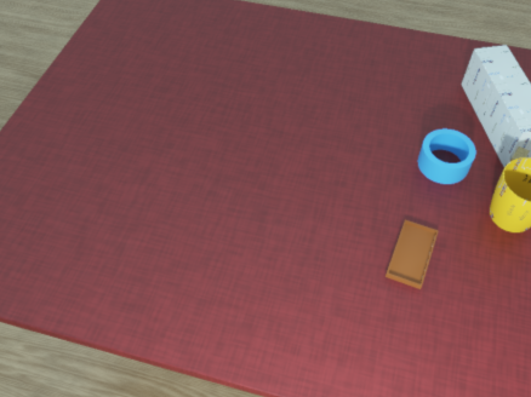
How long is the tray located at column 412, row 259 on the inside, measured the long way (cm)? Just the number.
11.5
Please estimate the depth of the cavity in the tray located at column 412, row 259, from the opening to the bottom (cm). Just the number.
0.8
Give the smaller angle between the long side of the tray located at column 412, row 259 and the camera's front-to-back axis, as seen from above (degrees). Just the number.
25
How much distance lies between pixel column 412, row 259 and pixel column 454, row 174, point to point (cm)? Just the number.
19.8
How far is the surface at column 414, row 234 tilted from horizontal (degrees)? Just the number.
1
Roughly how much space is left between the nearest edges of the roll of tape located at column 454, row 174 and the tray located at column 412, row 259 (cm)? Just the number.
11.7
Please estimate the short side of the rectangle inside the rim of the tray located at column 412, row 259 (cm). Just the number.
5.7
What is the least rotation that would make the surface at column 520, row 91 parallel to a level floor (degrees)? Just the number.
0
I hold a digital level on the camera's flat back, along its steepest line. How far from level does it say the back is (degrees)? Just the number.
36
